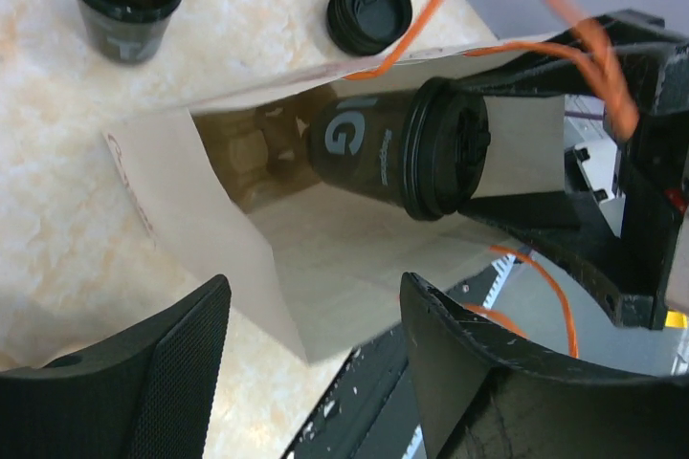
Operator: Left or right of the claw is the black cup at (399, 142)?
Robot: right
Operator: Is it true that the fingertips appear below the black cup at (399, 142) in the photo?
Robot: yes
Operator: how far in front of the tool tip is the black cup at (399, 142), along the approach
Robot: 10.4 cm
